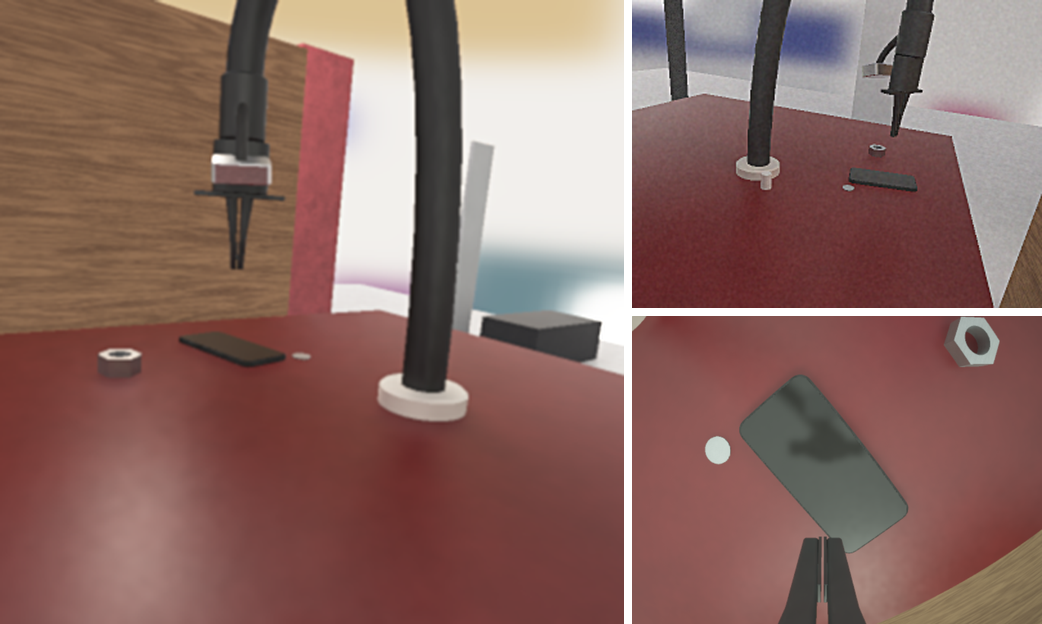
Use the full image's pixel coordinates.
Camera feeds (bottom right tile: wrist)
[request] For this image, determine the depth of the coin at 718,450. [m]
[reply] Looks like 0.209 m.
[request] Range to the phone at 823,464 in m?
[reply] The depth is 0.209 m.
[request] Can you tell me which is farther away, the point at 728,593 or the nut at 981,337?
[reply] The point at 728,593 is further away.
